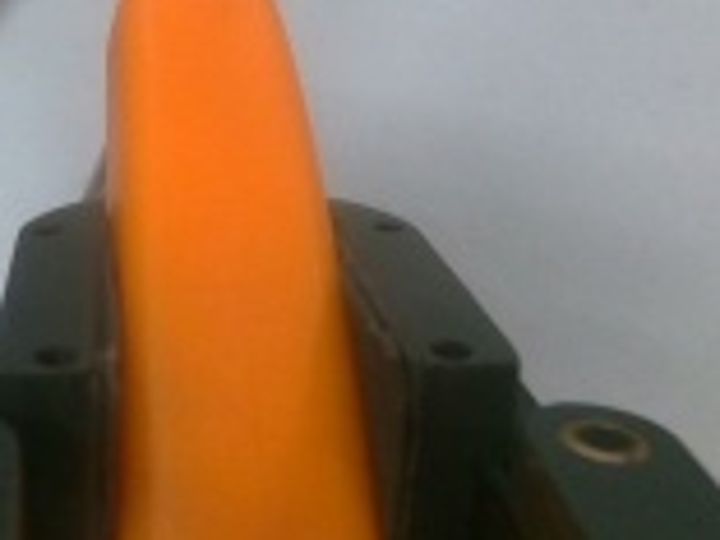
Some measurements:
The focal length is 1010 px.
> So how much further back is the point at (334, 136) than the point at (182, 491), then?
123 millimetres.
> Please tell me whether the point at (394, 2) or the orange handle at (223, 366) is farther from the camera.
The point at (394, 2).
> Which is the far one, the point at (376, 228) or the point at (325, 459)?
The point at (376, 228).
> From the camera, how far is the point at (431, 200)?
187 millimetres.
> From the camera, how far is the point at (233, 297)?
87 millimetres.
